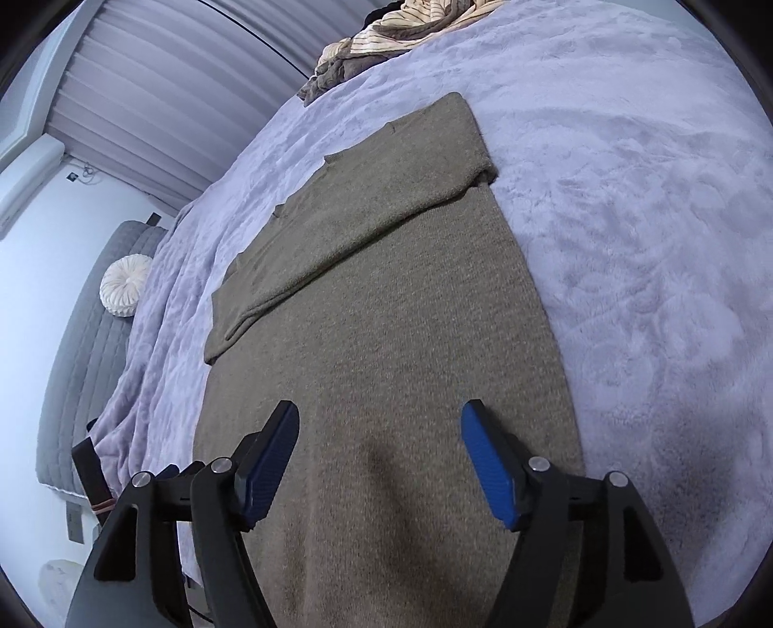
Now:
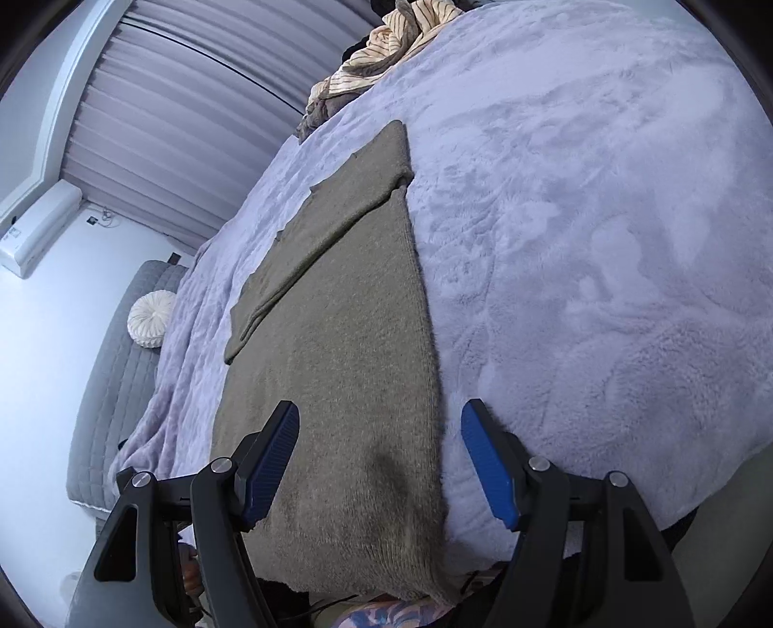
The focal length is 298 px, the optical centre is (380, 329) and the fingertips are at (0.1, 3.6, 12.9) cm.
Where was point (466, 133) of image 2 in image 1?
[584, 140]
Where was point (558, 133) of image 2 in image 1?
[725, 204]
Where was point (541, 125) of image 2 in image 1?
[698, 178]
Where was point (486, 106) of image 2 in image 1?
[607, 114]
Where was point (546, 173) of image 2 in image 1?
[722, 261]
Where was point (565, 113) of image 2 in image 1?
[722, 175]
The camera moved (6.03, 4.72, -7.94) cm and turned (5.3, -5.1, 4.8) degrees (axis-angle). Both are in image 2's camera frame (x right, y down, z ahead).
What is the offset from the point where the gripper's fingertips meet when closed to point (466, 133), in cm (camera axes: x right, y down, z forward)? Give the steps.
In image 1: (584, 140)
Lens distortion: too large to triangulate
Depth by eye ≈ 21.1 cm
Right of the camera ≈ 7.5 cm
Down from the camera ≈ -17.2 cm
Offset = (right, down, depth) − fingertips = (7.5, -17.2, 21.1) − (0.1, 3.6, 12.9) = (7.4, -20.8, 8.2) cm
If I closed now, would that point be between the fingertips? no
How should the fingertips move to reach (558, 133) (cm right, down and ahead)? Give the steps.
In image 1: (725, 204)
Lens distortion: too large to triangulate
Depth by eye ≈ 12.7 cm
Right of the camera ≈ 10.8 cm
Down from the camera ≈ -12.0 cm
Offset = (right, down, depth) − fingertips = (10.8, -12.0, 12.7) − (0.1, 3.6, 12.9) = (10.7, -15.6, -0.2) cm
If I closed now, would that point be between the fingertips? no
